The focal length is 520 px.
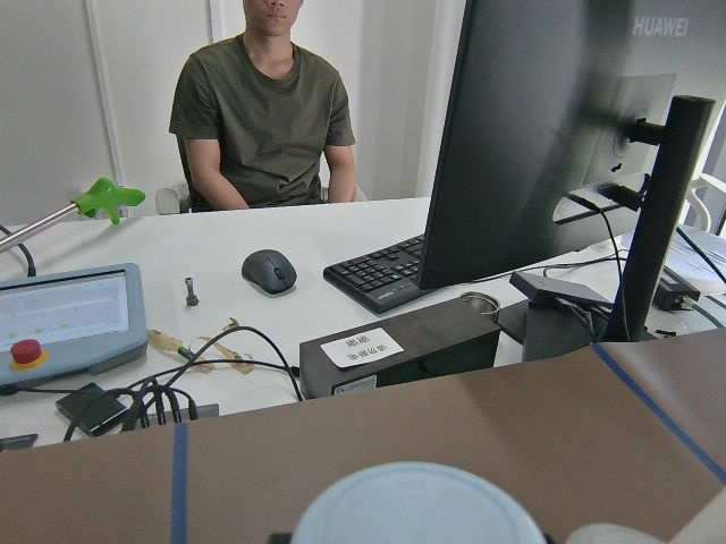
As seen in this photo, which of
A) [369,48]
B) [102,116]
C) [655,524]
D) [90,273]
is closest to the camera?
[655,524]

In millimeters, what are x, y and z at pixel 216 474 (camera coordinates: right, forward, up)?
(-107, 380, -148)

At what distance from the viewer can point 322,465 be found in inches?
15.44

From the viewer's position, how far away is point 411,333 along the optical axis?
608mm

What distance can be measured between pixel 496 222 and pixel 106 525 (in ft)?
1.430

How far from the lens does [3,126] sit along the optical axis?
1.912m

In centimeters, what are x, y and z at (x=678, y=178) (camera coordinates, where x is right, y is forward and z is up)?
(33.6, 55.9, 9.8)

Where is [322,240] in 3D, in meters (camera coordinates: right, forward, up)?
(-0.076, 0.959, 0.054)

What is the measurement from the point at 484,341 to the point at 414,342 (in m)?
0.089

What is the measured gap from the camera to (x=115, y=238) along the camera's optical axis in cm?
92.9

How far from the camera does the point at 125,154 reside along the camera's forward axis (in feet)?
6.865

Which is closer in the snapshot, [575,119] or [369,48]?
[575,119]

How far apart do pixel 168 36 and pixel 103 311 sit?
1.621 metres

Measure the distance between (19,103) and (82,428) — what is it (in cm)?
182.9

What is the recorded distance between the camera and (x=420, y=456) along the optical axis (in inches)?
15.92

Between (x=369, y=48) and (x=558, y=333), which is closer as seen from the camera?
(x=558, y=333)

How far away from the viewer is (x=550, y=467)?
0.400 m

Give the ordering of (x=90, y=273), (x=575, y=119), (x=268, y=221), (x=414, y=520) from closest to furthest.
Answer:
(x=414, y=520) < (x=575, y=119) < (x=90, y=273) < (x=268, y=221)

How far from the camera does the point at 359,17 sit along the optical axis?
2123 mm

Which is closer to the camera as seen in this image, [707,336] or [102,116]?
[707,336]

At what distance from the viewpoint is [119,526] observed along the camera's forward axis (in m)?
0.341

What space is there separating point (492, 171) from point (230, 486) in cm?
36.4

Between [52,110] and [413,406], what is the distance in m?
2.038
